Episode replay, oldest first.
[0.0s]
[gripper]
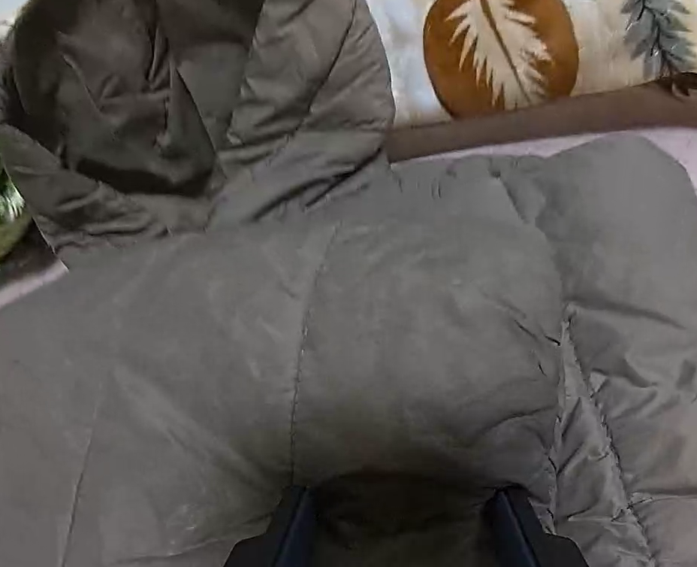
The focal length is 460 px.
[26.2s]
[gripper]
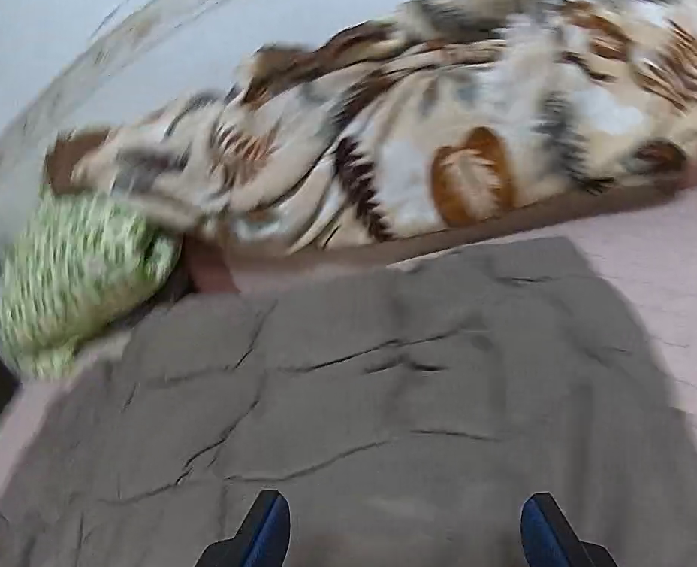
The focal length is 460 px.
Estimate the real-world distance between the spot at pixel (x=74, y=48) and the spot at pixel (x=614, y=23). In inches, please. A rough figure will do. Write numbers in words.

Forty-one inches

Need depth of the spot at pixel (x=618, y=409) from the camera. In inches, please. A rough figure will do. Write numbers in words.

Seven inches

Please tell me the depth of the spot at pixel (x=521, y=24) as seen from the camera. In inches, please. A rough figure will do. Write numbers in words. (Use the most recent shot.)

Twenty-four inches

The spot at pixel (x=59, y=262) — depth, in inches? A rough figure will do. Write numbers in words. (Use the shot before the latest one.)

Eighteen inches

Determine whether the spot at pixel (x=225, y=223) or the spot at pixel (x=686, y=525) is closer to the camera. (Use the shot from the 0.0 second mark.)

The spot at pixel (x=686, y=525)

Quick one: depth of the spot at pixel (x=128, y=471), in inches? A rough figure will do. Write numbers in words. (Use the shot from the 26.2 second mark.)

Ten inches

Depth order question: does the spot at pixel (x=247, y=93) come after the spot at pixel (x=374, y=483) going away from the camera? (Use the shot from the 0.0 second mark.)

Yes

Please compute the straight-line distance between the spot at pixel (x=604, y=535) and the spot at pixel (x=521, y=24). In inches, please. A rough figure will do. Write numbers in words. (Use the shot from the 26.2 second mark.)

Twenty-eight inches

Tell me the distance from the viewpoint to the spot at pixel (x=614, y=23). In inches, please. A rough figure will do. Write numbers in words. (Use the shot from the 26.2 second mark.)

Twenty inches

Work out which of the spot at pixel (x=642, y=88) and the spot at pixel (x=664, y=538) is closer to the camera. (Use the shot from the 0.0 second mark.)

The spot at pixel (x=664, y=538)

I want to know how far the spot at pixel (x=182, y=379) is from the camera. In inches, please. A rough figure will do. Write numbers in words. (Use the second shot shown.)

Twelve inches

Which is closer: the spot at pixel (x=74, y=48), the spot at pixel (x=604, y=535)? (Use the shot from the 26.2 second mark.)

The spot at pixel (x=604, y=535)

